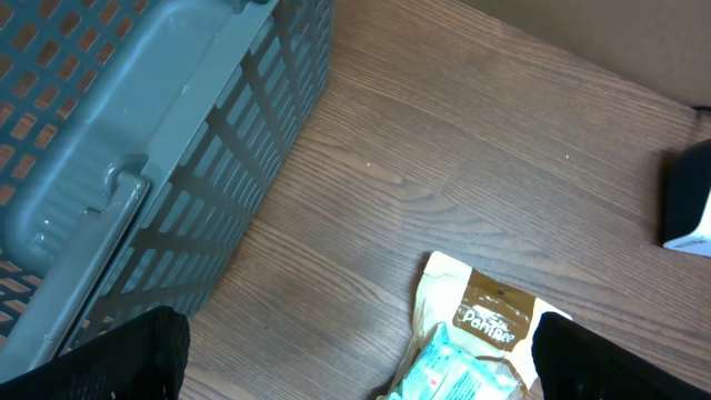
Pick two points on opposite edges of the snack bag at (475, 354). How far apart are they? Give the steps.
Physical size ≈ 12.8 cm
Edge pixels: (413, 325), (533, 382)
Size in the image = √((533 − 413)² + (382 − 325)²) = 133 px
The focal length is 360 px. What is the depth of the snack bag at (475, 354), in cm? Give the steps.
Distance from the camera = focal length × physical size ÷ size in the image = 360 × 12.8 ÷ 133 = 34.6 cm
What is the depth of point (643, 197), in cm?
42.2
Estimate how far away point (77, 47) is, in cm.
36.5
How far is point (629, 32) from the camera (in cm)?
40.8
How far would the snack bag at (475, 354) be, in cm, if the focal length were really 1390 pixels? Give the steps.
Distance from the camera = focal length × physical size ÷ size in the image = 1390 × 12.8 ÷ 133 = 133.8 cm
